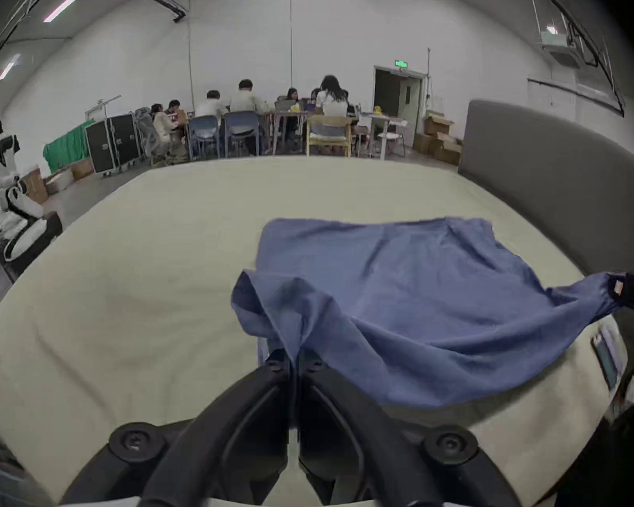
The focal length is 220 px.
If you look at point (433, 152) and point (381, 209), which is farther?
point (433, 152)

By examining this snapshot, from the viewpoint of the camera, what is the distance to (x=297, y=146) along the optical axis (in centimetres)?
408.9

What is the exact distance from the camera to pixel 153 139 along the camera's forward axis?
2.534 m

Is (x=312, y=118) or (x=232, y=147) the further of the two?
(x=232, y=147)

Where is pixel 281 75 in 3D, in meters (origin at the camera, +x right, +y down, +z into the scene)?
(-0.747, -4.351, 4.302)

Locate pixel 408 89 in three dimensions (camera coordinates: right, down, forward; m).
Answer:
(2.792, -4.734, 5.054)

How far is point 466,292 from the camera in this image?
304 mm

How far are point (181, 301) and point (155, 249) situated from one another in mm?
207

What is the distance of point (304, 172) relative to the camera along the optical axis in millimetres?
920

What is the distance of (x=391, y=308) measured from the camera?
276 millimetres

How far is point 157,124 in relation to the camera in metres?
2.543

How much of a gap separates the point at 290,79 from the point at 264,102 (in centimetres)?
287.2

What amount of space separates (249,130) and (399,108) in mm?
5461

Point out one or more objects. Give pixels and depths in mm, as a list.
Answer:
- shirt (385, 305): 282 mm

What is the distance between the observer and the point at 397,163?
1.220m

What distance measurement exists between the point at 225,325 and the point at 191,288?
0.105 metres

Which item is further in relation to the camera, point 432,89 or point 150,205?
point 432,89

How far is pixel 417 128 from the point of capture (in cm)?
546.7
